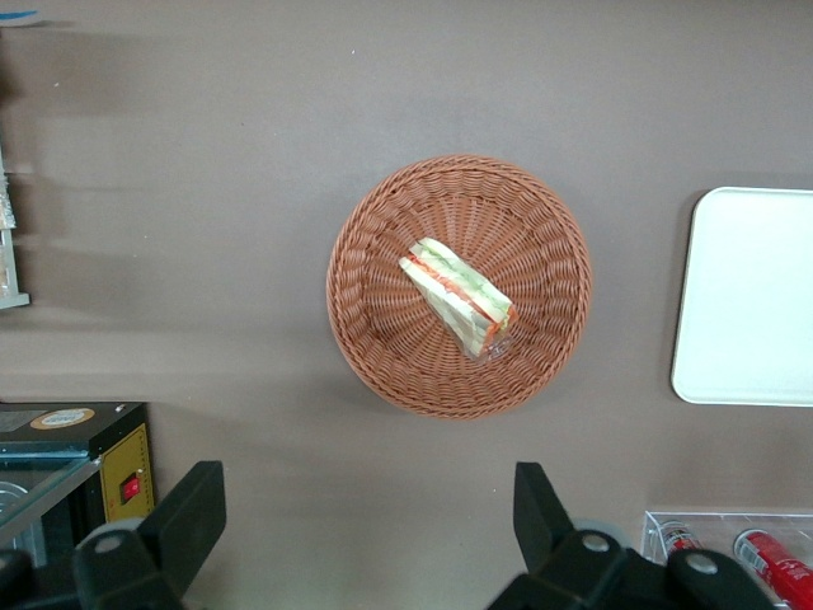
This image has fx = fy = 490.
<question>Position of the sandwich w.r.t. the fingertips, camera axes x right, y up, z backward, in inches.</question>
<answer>2.4, 2.6, -13.0</answer>
